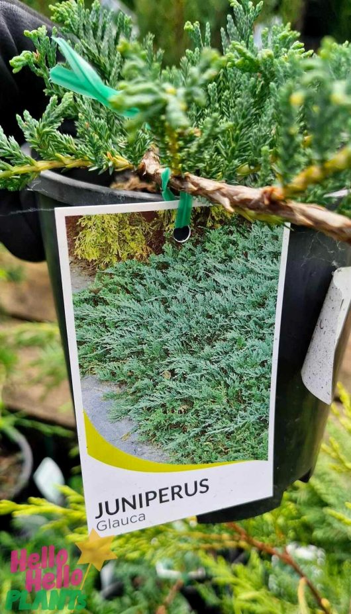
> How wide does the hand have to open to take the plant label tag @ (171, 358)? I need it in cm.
8.3
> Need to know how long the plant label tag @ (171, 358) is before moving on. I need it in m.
0.127
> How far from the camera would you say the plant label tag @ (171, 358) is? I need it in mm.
288
